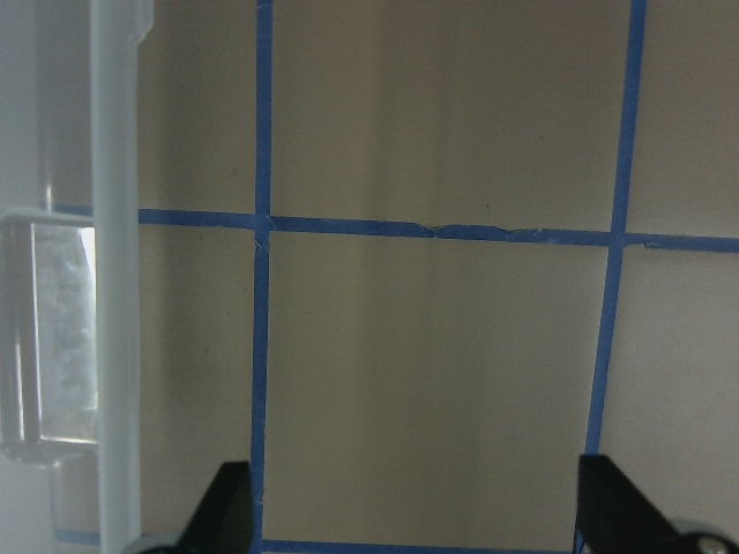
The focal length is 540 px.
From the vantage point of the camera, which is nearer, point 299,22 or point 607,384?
point 299,22

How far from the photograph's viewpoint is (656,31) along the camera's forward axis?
0.34m

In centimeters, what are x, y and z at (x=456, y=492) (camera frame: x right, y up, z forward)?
(6.2, -15.7, 39.0)

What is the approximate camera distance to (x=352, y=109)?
34.6 cm

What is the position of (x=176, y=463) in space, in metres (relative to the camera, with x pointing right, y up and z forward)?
(-0.141, -0.134, 0.386)

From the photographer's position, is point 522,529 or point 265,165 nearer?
point 265,165

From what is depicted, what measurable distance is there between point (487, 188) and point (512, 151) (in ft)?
0.09

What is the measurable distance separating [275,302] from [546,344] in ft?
0.62

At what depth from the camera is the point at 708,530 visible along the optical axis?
397 millimetres

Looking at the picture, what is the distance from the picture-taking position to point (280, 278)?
0.36 metres

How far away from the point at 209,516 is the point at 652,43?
1.208 ft

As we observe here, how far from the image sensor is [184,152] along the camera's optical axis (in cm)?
35.0

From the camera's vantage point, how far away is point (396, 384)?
0.38 metres

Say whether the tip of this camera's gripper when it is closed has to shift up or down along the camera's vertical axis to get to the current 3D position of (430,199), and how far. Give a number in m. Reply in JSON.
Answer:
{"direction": "up", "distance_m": 0.109}

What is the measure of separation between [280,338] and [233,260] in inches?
2.45

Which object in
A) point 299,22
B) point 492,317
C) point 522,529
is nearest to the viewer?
point 299,22

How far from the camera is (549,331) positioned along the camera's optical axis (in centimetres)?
37.1

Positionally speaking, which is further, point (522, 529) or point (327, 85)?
point (522, 529)

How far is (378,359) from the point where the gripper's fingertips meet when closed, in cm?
21.3

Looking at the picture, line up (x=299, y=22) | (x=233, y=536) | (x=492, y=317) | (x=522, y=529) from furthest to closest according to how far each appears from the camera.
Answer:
(x=522, y=529) → (x=492, y=317) → (x=299, y=22) → (x=233, y=536)

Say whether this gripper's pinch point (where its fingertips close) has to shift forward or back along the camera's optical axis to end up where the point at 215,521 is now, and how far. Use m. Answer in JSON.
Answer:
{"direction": "back", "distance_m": 0.045}

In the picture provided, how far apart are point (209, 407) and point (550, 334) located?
0.24m

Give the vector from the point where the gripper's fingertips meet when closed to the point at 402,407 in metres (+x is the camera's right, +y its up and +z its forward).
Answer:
(0.010, -0.035, 0.219)

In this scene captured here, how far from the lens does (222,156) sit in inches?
13.80

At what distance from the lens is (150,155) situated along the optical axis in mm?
351

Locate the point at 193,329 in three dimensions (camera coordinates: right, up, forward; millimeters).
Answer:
(-123, -36, 370)

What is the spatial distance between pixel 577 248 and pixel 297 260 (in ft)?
0.62
